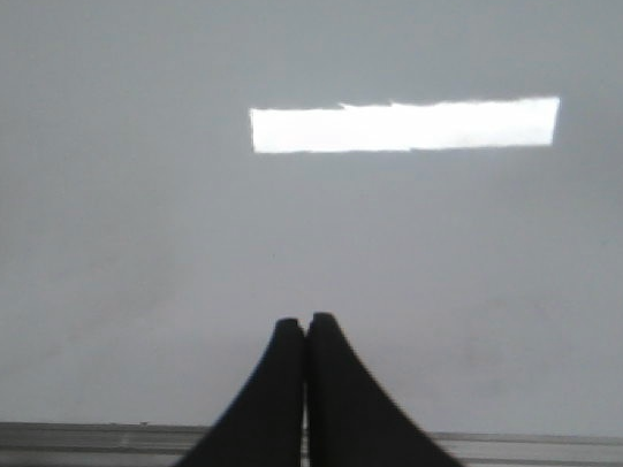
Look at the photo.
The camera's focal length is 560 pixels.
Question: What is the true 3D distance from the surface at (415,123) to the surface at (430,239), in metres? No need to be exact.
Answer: Around 0.06 metres

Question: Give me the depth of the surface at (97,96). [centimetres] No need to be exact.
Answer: Around 30 centimetres

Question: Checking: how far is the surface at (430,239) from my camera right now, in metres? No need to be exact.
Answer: Around 0.26 metres

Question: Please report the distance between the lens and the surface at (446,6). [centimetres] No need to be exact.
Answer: Around 30 centimetres

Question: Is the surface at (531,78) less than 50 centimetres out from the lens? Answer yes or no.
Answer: Yes

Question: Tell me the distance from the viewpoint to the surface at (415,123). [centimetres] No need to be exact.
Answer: Around 28 centimetres

